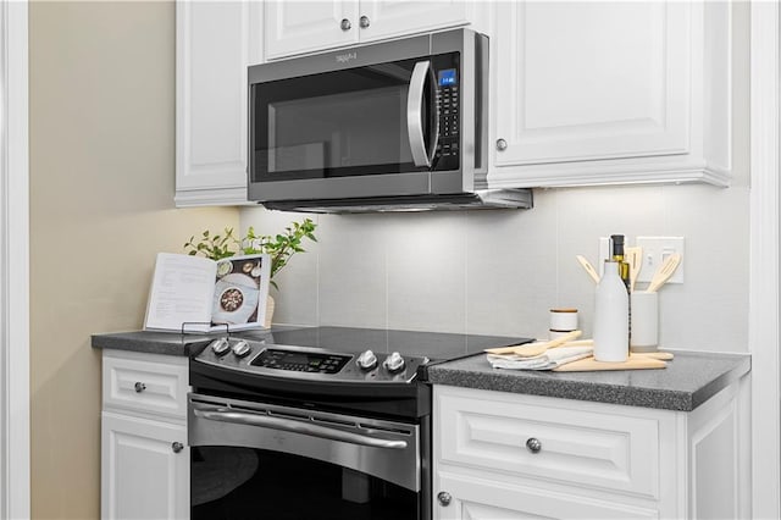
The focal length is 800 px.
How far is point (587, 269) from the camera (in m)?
2.156
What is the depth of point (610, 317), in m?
1.789
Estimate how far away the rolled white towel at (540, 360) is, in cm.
174.7
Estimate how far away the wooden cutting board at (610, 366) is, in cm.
174.4
